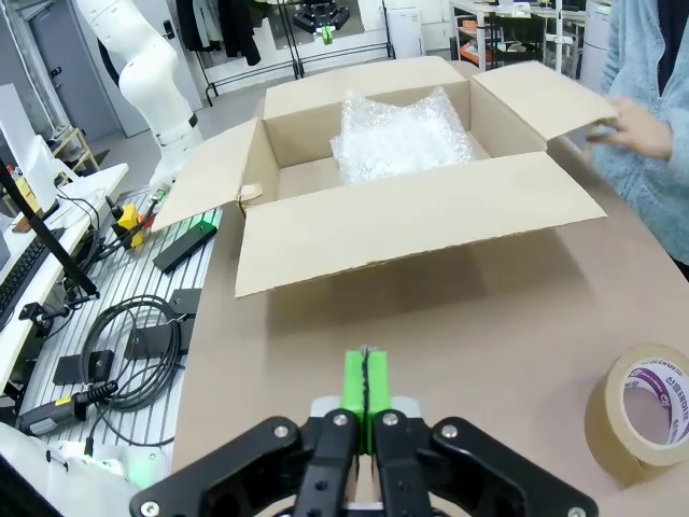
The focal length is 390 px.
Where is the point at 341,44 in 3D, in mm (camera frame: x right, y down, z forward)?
(-39, -2428, 3696)

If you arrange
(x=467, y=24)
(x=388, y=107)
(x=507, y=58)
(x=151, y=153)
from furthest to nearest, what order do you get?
(x=151, y=153) → (x=467, y=24) → (x=507, y=58) → (x=388, y=107)

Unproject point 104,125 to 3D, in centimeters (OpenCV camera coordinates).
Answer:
(-317.6, -188.5, 413.9)

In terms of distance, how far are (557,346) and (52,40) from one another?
5.62 m

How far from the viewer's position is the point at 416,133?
1.603 ft

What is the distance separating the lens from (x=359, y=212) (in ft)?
1.17

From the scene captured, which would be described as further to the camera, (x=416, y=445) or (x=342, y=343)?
(x=342, y=343)

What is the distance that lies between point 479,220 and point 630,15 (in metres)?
0.49

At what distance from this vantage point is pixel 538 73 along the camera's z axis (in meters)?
0.49

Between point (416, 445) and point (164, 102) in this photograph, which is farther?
point (164, 102)

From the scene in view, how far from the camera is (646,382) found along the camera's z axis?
10.44 inches

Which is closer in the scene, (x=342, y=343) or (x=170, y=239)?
(x=342, y=343)

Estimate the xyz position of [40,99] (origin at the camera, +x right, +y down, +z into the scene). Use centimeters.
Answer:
(-270.8, -149.7, 238.8)

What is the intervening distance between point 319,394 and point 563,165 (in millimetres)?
492

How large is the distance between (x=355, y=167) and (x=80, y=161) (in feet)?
10.76

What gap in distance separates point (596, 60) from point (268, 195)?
9.864 ft

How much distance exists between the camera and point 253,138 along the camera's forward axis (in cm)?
51.9

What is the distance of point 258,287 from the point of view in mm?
312

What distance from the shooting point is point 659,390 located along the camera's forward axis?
0.26 metres

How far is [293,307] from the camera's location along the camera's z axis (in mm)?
426

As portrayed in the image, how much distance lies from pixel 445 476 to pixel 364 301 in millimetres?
322

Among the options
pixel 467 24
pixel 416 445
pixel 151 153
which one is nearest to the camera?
pixel 416 445

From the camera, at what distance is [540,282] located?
1.262ft
